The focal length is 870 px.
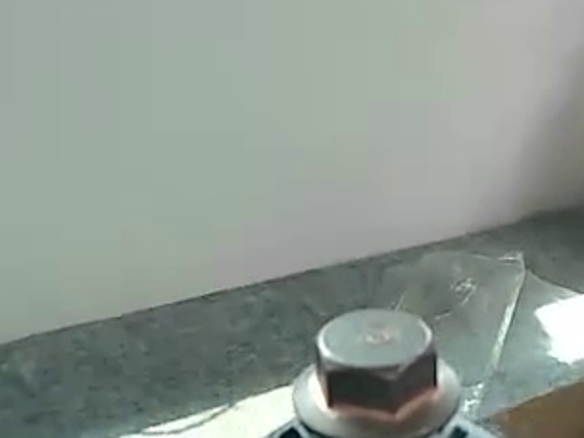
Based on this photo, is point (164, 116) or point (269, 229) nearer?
point (164, 116)

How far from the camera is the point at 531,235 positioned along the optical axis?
629mm

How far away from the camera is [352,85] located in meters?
0.526

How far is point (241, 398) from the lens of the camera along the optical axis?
45.9 cm

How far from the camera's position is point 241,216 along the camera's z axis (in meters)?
0.533

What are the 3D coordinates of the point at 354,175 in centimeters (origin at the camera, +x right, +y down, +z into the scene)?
(4.0, -2.8, 55.7)

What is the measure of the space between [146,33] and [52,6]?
0.152 feet

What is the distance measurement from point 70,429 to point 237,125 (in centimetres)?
18.7

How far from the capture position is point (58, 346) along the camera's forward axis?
0.497 metres

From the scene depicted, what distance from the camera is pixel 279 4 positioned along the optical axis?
48.2cm

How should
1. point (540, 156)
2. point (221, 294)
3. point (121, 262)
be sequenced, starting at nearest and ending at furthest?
point (121, 262) → point (221, 294) → point (540, 156)

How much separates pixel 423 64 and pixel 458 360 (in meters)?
0.186

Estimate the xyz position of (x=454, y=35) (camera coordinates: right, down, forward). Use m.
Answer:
(0.101, -0.114, 0.542)

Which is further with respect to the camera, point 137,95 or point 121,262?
point 121,262

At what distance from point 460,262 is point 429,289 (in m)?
0.026

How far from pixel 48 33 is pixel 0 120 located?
48 mm

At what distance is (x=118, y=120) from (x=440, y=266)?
21.3 centimetres

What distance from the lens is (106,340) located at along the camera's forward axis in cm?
50.2

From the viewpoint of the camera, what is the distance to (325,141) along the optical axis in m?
0.535

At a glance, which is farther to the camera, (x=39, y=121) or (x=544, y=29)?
(x=544, y=29)

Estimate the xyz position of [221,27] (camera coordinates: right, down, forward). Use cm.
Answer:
(-3.6, -10.0, 47.5)

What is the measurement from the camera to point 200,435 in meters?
0.433

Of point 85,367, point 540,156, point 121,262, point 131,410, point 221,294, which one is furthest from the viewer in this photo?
point 540,156
